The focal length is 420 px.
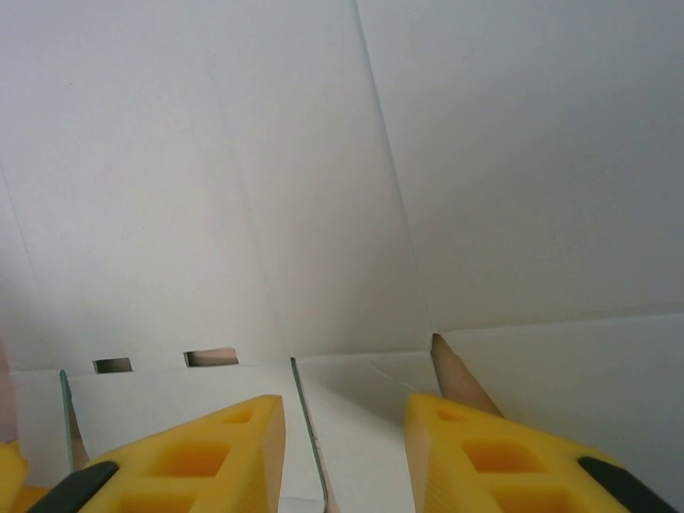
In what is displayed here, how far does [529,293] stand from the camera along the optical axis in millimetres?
80

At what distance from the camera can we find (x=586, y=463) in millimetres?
61

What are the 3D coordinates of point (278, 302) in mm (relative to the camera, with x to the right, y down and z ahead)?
(-15, 12, 109)

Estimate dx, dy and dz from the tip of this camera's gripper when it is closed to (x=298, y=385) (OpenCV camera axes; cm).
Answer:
(-1.2, -0.1, 1.8)

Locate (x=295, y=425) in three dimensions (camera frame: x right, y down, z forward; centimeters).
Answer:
(-1.1, 4.6, 11.4)

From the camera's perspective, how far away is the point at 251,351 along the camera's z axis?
117mm

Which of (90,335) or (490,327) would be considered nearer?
(490,327)

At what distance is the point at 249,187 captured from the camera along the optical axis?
107mm

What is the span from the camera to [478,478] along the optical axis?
58 mm

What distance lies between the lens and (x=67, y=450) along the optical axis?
17.2 centimetres

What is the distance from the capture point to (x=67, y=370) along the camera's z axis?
6.55 inches

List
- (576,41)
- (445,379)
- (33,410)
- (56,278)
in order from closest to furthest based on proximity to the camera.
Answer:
(576,41) → (445,379) → (56,278) → (33,410)

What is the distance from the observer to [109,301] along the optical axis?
0.145 metres

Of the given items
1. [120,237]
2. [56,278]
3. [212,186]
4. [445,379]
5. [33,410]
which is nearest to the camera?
[445,379]

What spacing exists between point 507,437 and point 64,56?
0.161 m

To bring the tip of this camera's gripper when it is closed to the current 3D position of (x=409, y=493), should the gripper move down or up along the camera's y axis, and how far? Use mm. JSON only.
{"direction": "down", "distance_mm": 22}

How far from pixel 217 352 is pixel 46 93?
0.105m

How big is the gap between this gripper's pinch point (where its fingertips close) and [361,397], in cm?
1.1

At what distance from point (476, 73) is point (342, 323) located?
0.198ft

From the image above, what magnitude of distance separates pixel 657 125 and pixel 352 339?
71 millimetres

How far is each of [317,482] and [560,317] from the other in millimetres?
78

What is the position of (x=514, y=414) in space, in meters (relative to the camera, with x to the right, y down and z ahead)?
(0.036, 0.032, 0.085)

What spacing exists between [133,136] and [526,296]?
0.115 m

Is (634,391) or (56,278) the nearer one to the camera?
(634,391)

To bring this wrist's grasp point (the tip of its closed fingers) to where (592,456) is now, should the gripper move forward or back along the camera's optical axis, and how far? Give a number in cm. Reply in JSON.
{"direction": "back", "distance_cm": 2.9}

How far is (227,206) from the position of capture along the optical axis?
4.38 inches
